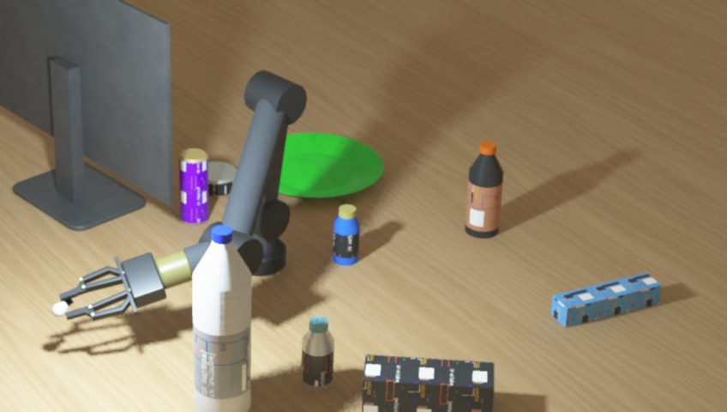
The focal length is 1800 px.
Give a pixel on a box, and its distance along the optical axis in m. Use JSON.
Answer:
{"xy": [605, 299], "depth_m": 3.050}

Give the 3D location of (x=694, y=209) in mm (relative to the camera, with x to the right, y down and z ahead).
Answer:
(628, 7, 3416)

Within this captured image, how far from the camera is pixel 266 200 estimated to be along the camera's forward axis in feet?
10.17

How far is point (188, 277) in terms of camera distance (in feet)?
9.43

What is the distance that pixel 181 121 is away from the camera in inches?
144.33

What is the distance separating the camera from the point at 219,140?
3.60 m

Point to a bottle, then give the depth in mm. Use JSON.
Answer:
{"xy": [484, 194], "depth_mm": 3247}

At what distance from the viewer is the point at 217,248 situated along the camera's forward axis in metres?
2.66

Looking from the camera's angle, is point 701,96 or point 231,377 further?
point 701,96

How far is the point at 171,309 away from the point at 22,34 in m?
0.64

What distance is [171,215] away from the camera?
3326 millimetres

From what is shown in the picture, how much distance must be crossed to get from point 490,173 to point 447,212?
0.565 feet

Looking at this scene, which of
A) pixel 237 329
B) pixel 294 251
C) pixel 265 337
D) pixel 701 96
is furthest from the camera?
pixel 701 96

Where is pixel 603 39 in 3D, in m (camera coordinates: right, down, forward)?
(0.546, -0.378, 4.108)

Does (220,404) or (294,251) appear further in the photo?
(294,251)

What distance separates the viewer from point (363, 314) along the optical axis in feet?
10.01

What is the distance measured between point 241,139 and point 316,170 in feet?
0.66

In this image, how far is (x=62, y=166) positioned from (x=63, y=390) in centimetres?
61.8

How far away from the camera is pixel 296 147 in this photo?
3563 mm
